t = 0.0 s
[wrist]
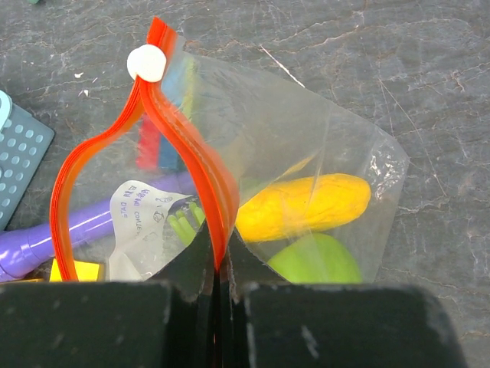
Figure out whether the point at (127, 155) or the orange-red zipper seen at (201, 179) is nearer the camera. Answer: orange-red zipper seen at (201, 179)
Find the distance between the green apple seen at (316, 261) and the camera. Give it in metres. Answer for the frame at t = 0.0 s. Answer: 0.274
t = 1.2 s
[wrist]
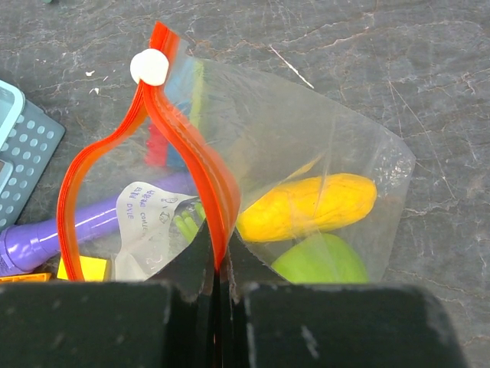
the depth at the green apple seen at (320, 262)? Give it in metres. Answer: 0.272
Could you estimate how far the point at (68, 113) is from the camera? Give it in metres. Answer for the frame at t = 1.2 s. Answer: 0.365
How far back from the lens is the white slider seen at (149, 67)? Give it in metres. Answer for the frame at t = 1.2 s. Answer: 0.123
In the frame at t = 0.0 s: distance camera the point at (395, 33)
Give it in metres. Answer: 0.349
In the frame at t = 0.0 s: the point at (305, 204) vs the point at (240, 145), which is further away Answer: point at (240, 145)
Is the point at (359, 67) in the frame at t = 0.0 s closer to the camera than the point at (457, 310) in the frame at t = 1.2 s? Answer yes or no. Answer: No
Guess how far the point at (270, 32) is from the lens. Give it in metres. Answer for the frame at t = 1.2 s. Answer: 0.363
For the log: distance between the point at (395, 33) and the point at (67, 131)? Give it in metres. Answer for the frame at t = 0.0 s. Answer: 0.364
